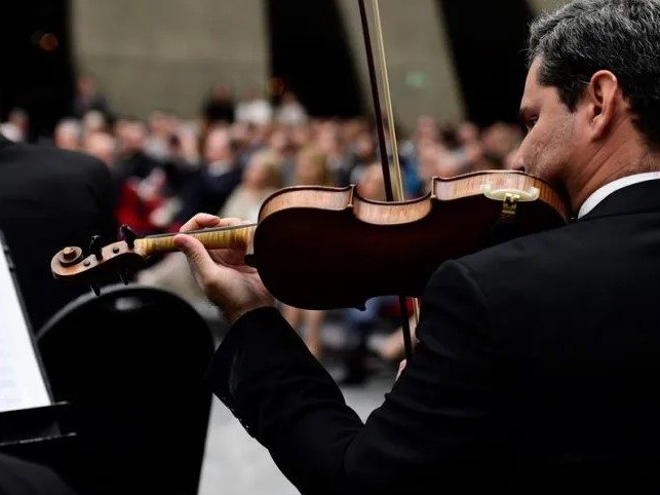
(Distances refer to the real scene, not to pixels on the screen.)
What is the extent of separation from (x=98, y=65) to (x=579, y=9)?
51.9 feet

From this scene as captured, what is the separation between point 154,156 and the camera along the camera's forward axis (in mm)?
11115

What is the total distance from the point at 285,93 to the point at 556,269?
52.0 ft

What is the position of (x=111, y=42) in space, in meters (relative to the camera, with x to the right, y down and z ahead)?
(-3.30, -3.09, 16.84)

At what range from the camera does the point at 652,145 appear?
1.58 meters

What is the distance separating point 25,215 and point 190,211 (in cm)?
501

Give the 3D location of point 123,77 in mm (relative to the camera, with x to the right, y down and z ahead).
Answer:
(-3150, -2594, 17024)

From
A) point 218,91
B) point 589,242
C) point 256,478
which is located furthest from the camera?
point 218,91

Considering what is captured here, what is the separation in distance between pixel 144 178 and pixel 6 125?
2.85 metres

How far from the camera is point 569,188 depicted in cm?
166

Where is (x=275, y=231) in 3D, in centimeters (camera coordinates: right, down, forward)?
(-9, -3, 184)

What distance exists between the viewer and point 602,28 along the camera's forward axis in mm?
1575

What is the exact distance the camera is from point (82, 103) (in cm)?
1447

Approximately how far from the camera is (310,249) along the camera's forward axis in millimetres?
1874

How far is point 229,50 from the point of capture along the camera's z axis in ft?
56.9

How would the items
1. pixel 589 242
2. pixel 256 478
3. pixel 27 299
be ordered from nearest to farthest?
pixel 589 242 < pixel 27 299 < pixel 256 478

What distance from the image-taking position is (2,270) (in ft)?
7.62

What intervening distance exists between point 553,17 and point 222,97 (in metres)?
14.0

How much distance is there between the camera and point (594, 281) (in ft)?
4.72

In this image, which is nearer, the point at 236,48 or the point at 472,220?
the point at 472,220

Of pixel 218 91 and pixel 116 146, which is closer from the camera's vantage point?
pixel 116 146

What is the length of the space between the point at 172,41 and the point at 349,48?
2.73 m

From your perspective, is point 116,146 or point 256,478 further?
point 116,146
